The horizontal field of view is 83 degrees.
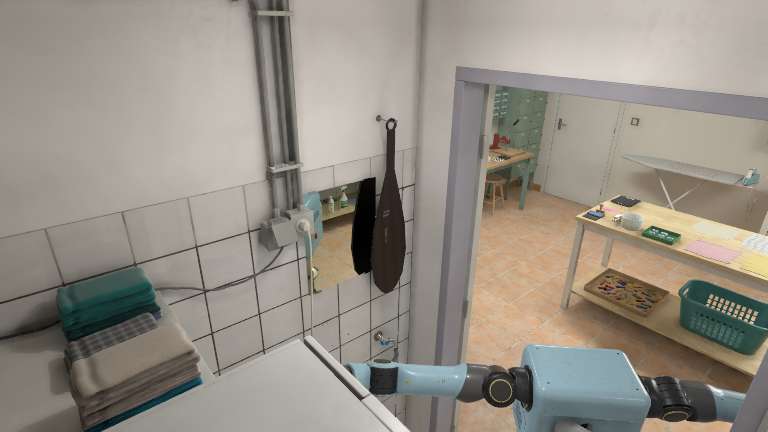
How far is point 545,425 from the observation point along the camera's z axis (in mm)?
1242

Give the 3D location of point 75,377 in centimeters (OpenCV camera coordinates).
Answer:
(-52.6, 27.5, 74.6)

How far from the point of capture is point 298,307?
5.251 ft

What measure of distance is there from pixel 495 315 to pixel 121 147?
3185mm

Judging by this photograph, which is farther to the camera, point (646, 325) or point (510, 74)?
point (646, 325)

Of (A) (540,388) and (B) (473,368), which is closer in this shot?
(A) (540,388)

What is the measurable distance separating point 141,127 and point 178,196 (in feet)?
0.67

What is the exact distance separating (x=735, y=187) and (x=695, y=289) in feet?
6.43

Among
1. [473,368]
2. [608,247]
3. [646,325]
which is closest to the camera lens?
[473,368]

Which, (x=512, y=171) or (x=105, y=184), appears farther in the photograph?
(x=512, y=171)

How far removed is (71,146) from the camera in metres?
1.01

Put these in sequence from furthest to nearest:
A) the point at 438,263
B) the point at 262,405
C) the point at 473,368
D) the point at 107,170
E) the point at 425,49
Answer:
the point at 438,263 → the point at 425,49 → the point at 473,368 → the point at 107,170 → the point at 262,405

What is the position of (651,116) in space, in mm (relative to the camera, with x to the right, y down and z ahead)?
(3060, -1138, 5008)

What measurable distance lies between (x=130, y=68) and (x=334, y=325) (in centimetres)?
113.8

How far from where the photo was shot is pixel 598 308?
376.1cm

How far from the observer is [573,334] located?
3.44 metres

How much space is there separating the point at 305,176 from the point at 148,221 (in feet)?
1.58

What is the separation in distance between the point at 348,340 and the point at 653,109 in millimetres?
4813

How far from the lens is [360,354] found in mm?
1915

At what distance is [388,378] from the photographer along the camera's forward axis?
4.102ft

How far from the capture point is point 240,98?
1.22 meters

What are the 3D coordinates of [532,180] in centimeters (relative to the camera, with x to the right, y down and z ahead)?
(214.7, -51.3, 632.8)

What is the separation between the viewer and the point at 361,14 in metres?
1.38
